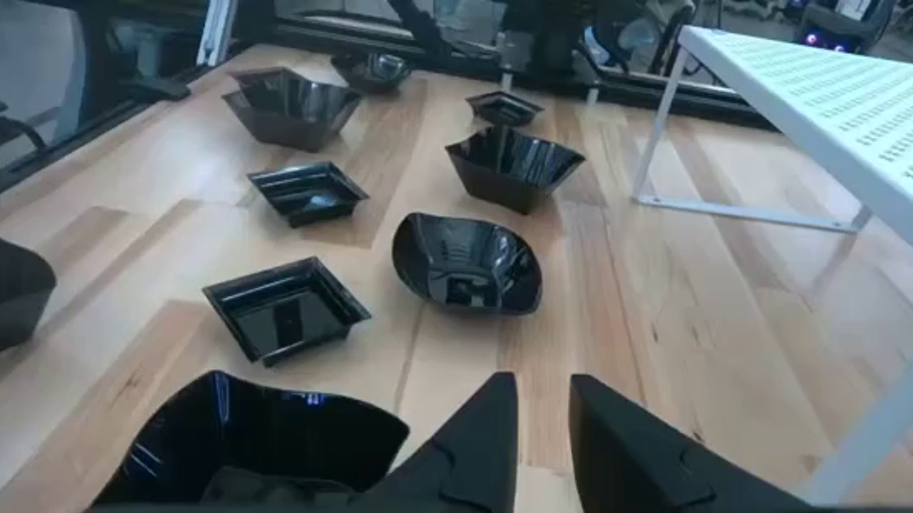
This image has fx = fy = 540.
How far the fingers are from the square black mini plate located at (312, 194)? 31.7cm
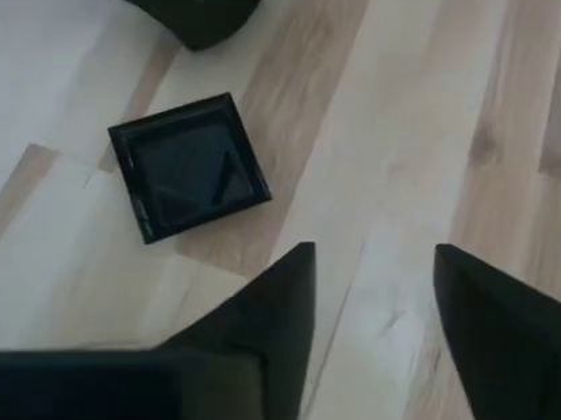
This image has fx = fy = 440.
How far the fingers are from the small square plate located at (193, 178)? 14.2cm
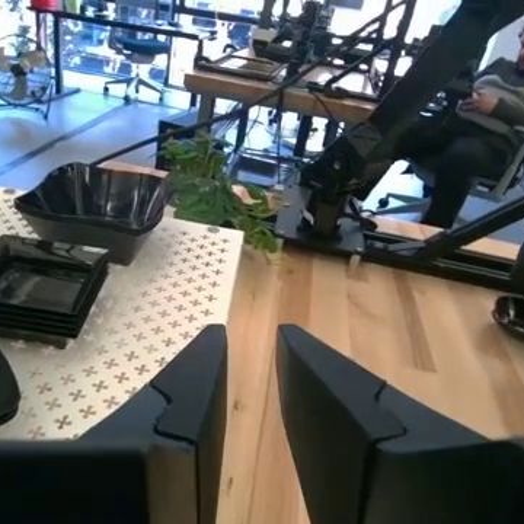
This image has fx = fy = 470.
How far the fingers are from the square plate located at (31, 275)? 18.3cm
